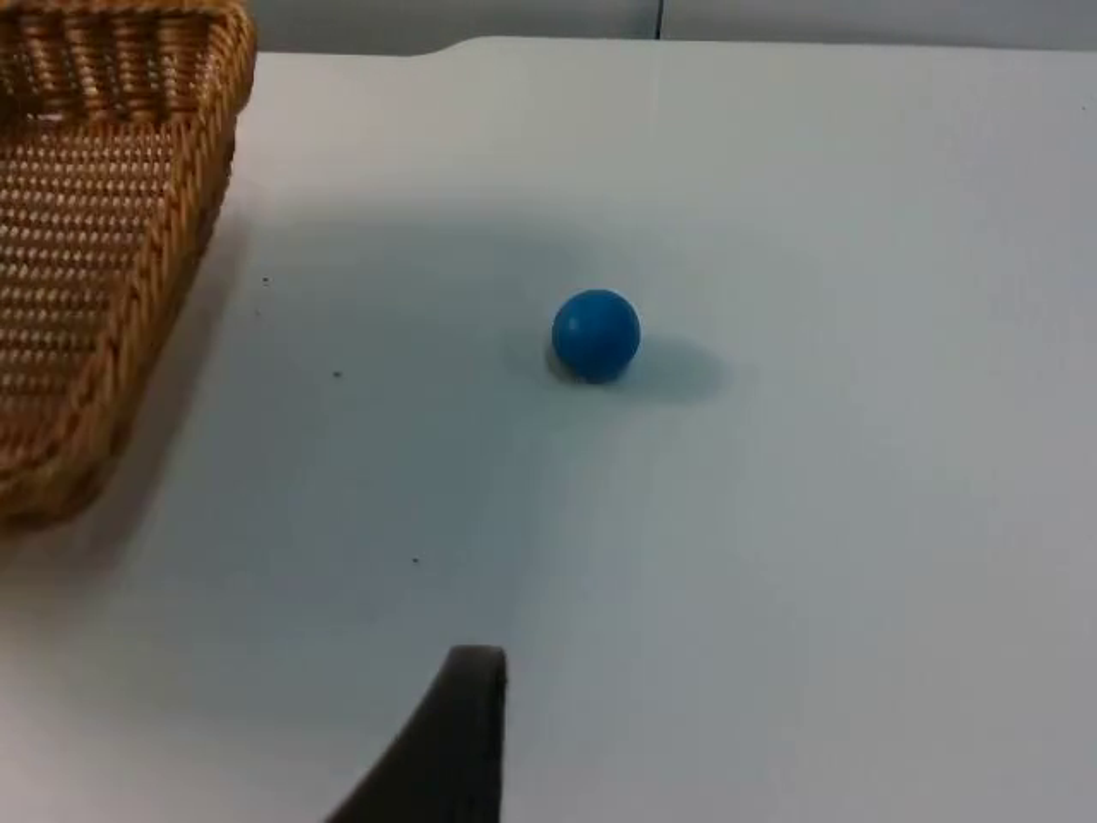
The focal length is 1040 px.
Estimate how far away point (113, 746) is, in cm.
39.9
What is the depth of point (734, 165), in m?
0.652
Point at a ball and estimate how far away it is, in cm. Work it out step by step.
Pixel: (595, 331)
Edges: (586, 383), (604, 290)
Size in the image = √((604 - 586)² + (383 - 290)²) = 95 px
Real size ≈ 4.7 cm
Distance from the camera = focal length · real size / size in the image = 1040 · 4.7 / 95 = 51.5 cm
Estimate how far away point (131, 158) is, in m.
0.590
